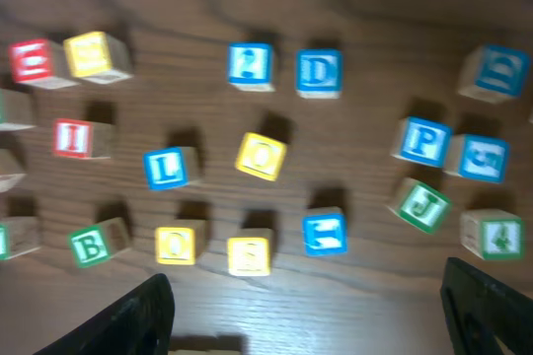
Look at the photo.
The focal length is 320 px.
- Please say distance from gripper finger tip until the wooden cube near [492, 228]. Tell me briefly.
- Around 0.197 m to the wooden cube near [492, 228].
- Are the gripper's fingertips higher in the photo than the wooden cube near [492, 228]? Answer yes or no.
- No.
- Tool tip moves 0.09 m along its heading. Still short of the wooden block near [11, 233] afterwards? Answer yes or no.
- Yes
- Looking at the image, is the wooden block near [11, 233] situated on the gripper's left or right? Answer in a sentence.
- For the wooden block near [11, 233], it's left.
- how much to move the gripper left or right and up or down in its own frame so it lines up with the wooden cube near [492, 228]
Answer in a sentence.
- To center the wooden cube near [492, 228] on the tool axis, the gripper moves 0.141 m to the right and 0.060 m down.
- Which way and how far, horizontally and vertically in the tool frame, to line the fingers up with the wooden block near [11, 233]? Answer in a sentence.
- Go 0.243 m to the left and 0.085 m down.
